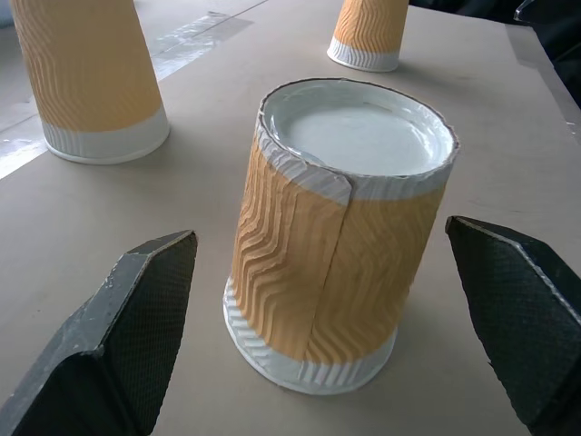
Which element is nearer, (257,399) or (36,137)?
(257,399)

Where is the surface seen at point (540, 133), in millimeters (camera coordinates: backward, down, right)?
(-292, -71, 205)

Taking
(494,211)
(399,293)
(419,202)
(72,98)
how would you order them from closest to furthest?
(419,202) < (399,293) < (72,98) < (494,211)

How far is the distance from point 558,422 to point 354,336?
55 millimetres

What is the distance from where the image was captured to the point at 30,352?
12.2 centimetres

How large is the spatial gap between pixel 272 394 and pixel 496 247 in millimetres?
85

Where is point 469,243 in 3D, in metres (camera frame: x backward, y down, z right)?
(-0.092, 0.006, 0.046)

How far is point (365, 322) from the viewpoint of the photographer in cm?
10.8

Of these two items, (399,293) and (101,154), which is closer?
(399,293)

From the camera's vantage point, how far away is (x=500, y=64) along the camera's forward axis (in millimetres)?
413

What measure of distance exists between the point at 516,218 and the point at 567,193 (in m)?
0.057

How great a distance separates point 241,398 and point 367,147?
0.090 meters

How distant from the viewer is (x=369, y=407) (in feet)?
0.398

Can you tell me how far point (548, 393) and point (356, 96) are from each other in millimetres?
90

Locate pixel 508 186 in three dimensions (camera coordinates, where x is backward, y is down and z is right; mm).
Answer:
(-228, -21, 139)

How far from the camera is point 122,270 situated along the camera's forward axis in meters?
0.071

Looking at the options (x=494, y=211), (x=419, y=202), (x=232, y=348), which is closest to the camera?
(x=419, y=202)

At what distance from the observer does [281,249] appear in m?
0.097

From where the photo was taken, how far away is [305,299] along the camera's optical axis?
0.102m

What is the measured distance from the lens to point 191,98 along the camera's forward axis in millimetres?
273

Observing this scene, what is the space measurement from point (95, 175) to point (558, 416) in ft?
0.693

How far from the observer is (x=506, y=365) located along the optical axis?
74 mm

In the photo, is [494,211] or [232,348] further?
[494,211]
